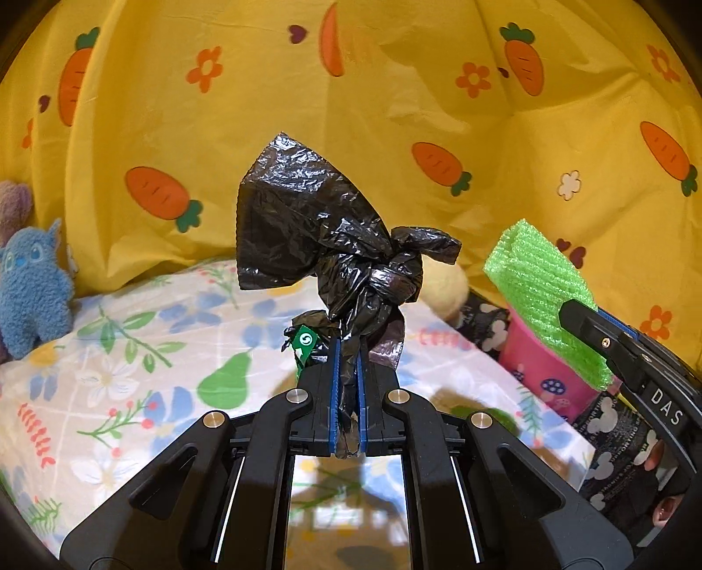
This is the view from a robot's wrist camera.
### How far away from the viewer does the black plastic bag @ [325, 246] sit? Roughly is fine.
Roughly 5 inches.

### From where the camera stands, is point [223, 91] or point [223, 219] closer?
Point [223, 91].

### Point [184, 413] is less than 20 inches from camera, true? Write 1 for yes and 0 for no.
1

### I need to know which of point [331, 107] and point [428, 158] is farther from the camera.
Point [428, 158].

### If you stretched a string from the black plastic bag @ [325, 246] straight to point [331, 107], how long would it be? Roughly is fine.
Roughly 11 inches.

